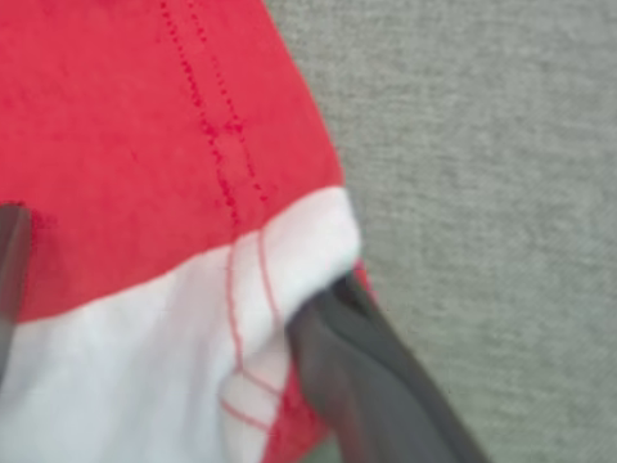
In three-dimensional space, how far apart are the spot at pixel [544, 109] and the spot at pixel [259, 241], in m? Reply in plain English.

About 0.061 m, straight-line.

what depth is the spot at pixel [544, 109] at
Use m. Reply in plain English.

Looks like 0.126 m.

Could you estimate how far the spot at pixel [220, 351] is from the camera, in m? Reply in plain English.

The spot at pixel [220, 351] sits about 0.092 m away.

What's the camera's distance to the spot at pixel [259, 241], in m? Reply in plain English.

Close to 0.099 m.

